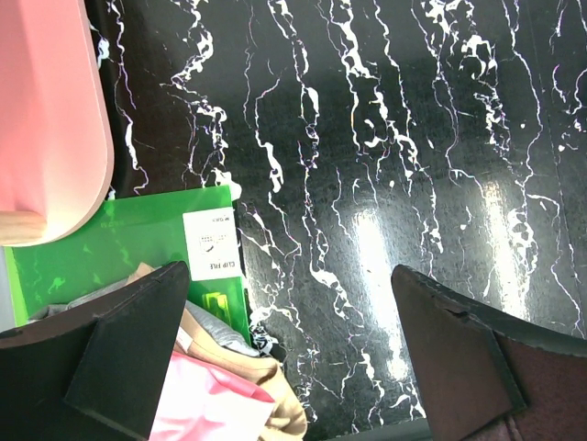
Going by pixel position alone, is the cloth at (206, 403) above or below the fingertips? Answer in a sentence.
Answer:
In the photo, the cloth at (206, 403) is below the fingertips.
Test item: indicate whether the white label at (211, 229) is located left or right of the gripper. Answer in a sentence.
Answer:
To bring the tool in line with the white label at (211, 229), nudge it left.
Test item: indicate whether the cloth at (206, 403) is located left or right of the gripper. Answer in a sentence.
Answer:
To bring the tool in line with the cloth at (206, 403), nudge it left.
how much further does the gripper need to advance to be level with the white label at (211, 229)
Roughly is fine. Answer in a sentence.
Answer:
Along where the gripper points, the separation between its tips and the white label at (211, 229) is 15 cm.
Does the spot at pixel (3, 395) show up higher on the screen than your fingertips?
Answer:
No.
